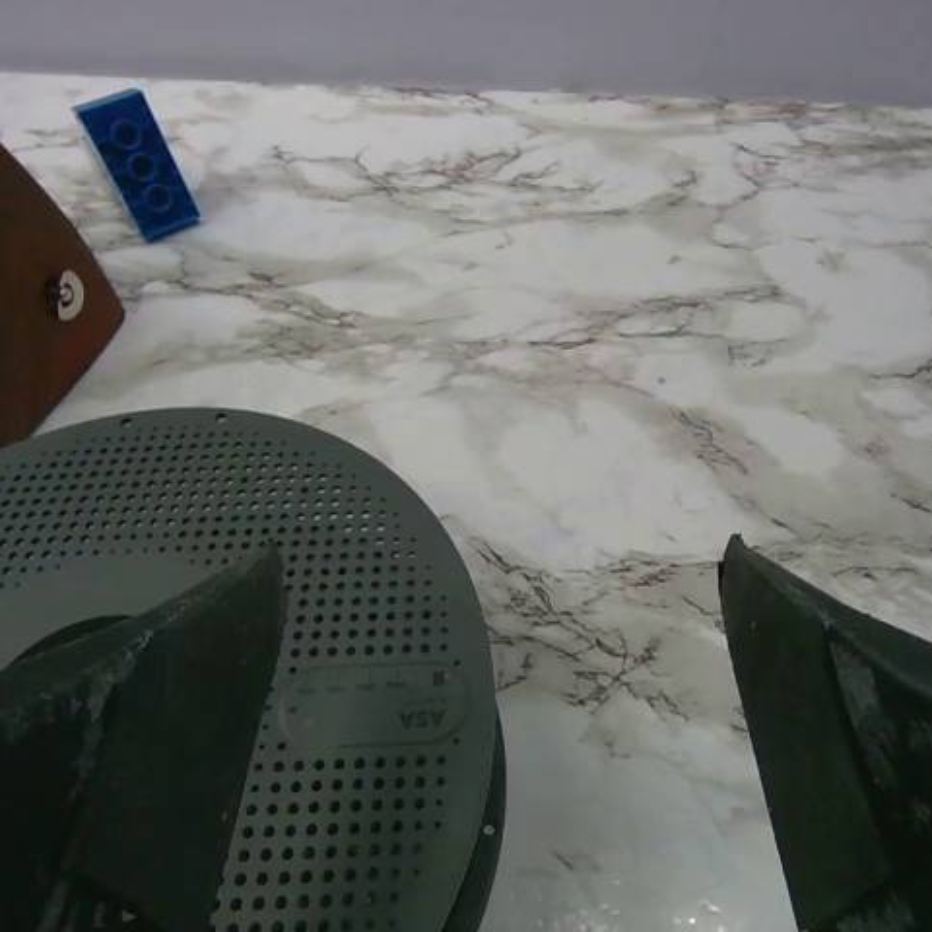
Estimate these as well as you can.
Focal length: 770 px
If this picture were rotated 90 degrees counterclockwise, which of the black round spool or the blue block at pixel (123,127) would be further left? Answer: the blue block
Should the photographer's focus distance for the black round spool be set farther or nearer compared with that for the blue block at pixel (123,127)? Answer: nearer
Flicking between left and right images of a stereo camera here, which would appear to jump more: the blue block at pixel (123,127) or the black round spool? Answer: the black round spool
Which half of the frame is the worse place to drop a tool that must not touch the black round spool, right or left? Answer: left
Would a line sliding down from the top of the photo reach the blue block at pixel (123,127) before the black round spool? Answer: yes
